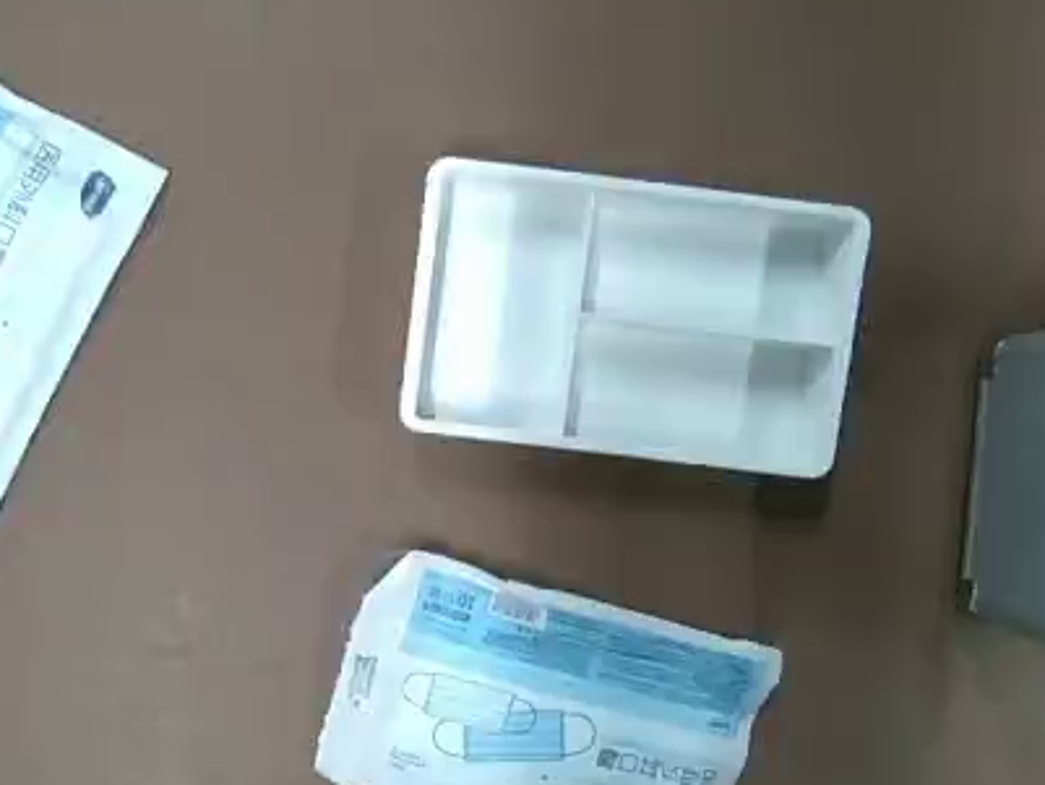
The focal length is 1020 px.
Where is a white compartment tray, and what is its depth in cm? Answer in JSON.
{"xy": [600, 316], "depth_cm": 55.8}
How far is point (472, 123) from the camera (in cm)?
55.9
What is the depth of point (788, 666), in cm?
58.7
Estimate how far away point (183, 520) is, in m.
0.581
